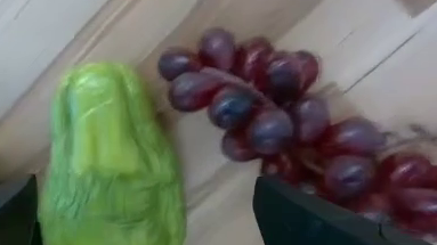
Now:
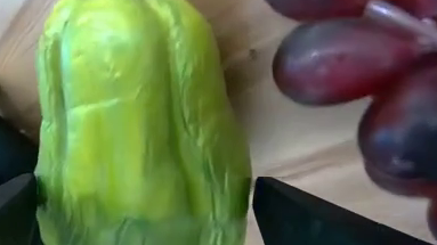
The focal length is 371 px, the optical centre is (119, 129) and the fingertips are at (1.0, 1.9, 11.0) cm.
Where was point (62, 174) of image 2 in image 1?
[69, 165]
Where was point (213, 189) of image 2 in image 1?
[160, 159]
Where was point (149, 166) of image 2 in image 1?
[123, 139]
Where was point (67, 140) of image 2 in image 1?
[74, 140]
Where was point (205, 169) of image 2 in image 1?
[153, 147]
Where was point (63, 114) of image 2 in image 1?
[70, 127]
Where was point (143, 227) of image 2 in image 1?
[123, 180]
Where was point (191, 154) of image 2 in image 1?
[143, 138]
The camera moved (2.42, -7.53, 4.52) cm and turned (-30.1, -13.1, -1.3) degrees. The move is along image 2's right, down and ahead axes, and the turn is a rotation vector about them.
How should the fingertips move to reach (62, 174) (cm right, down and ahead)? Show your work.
In image 1: (69, 165)
Lens distortion: small
Corrected for the turn = (69, 165) rotated by (30.1, 13.1, 1.3) degrees = (157, -41)
Parallax in y = -41 - 174 = -215 px
Pixels from centre = -41 - 129 = -170 px
Depth = (focal length * move down - pixels from centre * move ahead) / parallax = (371 * (-7.53) - (-170) * 4.52) / (-215) = (-2793.63 - (-768.4)) / (-215) = -2025.23 / (-215) = 9.4 cm
Right of the camera = (x - centre x) * depth / focal length = (62 - 119) * 9.4 / 371 = -1.4 cm
Down from the camera = (y - centre y) * depth / focal length = (174 - 129) * 9.4 / 371 = 1.1 cm
From the fingertips = (right, down, depth) - fingertips = (-1.4, 1.1, 9.4) - (1.0, 1.9, 11.0) = (-2.4, -0.8, -1.6) cm
Would closing now pinch that exact spot? maybe
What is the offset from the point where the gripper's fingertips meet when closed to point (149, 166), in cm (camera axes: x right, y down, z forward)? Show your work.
In image 1: (123, 139)
Lens distortion: small
Corrected for the turn = (123, 139) rotated by (30.1, 13.1, 1.3) degrees = (221, -76)
Parallax in y = -76 - 166 = -242 px
Pixels from centre = -76 - 129 = -205 px
Depth = (focal length * move down - pixels from centre * move ahead) / parallax = (371 * (-7.53) - (-205) * 4.52) / (-242) = (-2793.63 - (-926.6)) / (-242) = -1867.03 / (-242) = 7.7 cm
Right of the camera = (x - centre x) * depth / focal length = (149 - 119) * 7.7 / 371 = 0.6 cm
Down from the camera = (y - centre y) * depth / focal length = (166 - 129) * 7.7 / 371 = 0.8 cm
From the fingertips = (right, down, depth) - fingertips = (0.6, 0.8, 7.7) - (1.0, 1.9, 11.0) = (-0.4, -1.1, -3.3) cm
Would closing now pinch that exact spot? no
